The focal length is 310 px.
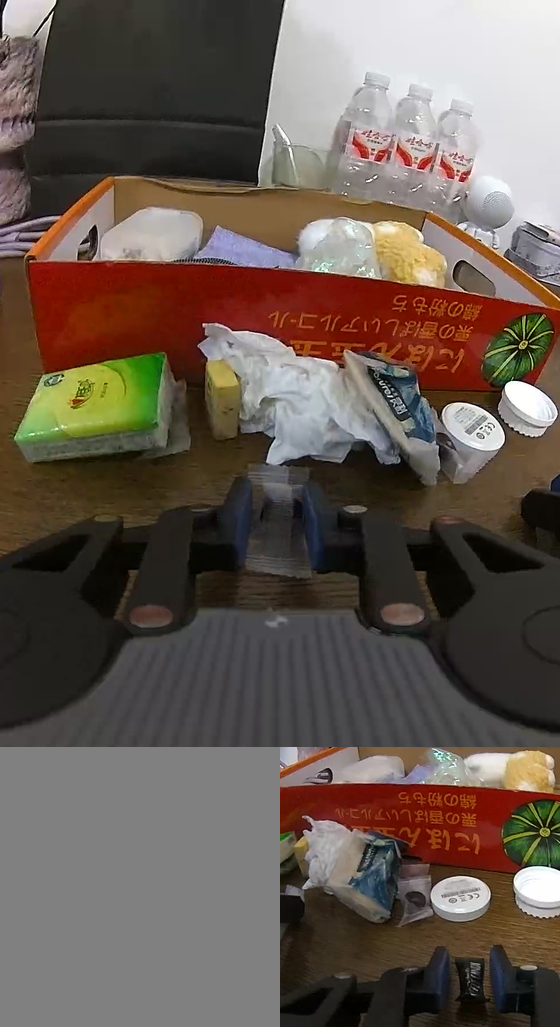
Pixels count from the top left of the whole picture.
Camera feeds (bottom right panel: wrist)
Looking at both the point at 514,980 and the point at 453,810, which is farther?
the point at 453,810

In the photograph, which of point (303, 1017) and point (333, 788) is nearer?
point (303, 1017)

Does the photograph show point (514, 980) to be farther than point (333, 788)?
No

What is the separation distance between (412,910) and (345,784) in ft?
0.382

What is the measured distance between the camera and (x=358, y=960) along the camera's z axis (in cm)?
18.3

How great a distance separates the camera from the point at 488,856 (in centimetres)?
23.4

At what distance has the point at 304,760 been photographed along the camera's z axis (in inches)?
13.83

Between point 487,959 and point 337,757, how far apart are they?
1.202ft

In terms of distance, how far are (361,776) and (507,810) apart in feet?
0.846

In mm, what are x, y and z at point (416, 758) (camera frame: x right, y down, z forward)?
(-10, -186, 428)

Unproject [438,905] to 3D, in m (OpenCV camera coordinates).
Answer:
(0.012, 0.012, 0.203)

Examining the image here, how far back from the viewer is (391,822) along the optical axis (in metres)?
0.244

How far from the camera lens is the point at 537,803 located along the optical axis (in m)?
0.194

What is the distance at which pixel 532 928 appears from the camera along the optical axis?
188 mm

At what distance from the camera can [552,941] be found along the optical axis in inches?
6.96

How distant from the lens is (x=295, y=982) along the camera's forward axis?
173mm

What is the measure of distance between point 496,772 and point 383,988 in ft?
1.050
